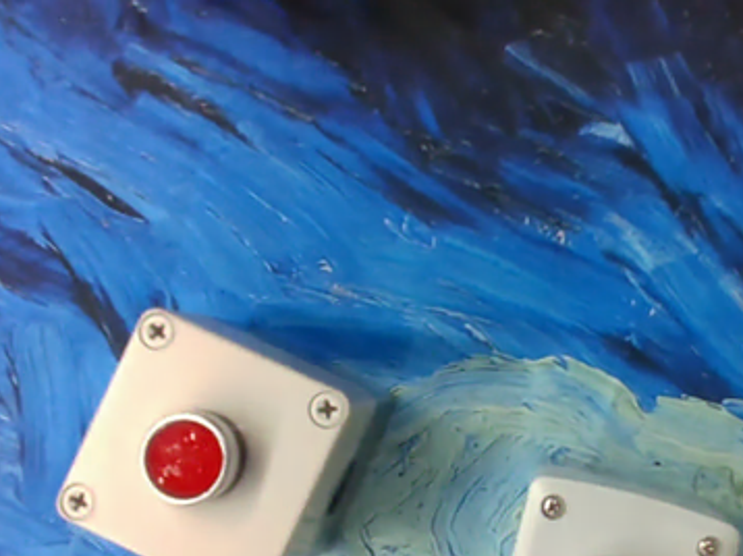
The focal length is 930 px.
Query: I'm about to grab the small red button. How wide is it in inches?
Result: About 1.0 in
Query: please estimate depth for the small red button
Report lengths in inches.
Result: About 11.3 in
